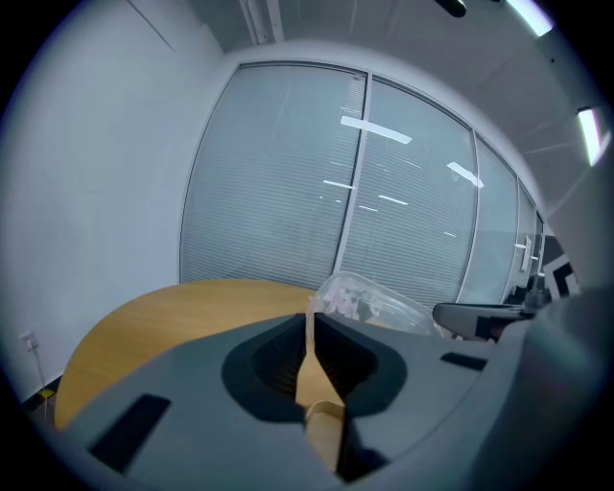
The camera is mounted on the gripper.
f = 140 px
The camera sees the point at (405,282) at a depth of 0.822 m.
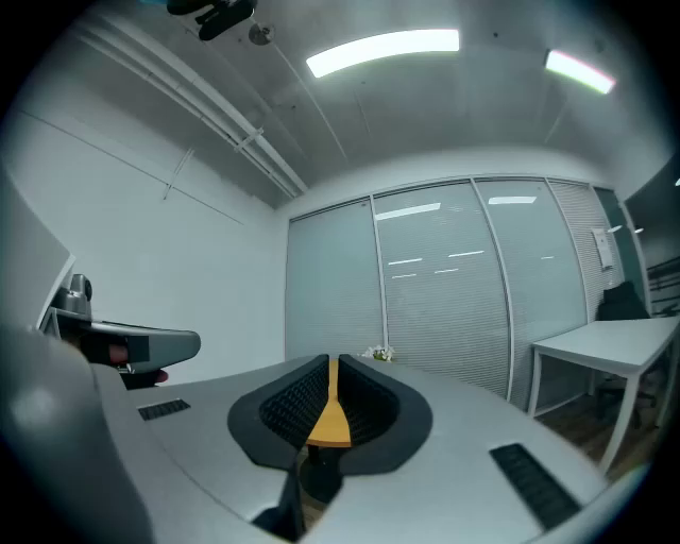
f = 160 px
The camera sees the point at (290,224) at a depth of 1.904 m.
